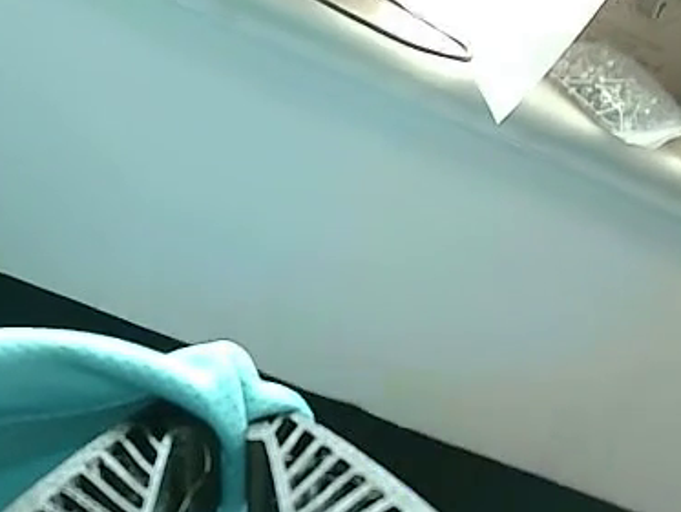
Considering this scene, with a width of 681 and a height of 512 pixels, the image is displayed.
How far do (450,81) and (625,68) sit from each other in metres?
0.094

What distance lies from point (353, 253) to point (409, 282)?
0.130 ft

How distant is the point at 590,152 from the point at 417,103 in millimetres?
87

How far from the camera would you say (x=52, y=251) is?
1.685 feet

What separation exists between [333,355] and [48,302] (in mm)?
197

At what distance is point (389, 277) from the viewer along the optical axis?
0.495m

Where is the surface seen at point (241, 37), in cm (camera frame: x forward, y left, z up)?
(40.1, 4.8, 10.6)

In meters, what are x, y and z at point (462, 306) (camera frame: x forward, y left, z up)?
(0.504, -0.074, -0.031)

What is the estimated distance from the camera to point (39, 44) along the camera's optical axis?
422 millimetres

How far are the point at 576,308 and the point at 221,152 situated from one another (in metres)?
0.225

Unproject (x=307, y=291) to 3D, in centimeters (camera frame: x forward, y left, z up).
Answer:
(51.0, 2.0, -2.2)

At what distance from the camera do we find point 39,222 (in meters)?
0.500

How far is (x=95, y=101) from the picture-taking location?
44.0 centimetres

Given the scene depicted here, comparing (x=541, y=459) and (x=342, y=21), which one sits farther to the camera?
(x=541, y=459)

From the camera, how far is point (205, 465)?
12.3cm

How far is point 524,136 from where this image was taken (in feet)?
1.340

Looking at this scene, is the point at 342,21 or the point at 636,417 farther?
the point at 636,417

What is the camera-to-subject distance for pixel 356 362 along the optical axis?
0.545m

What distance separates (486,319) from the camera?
50.9cm

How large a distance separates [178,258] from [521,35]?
0.247 metres
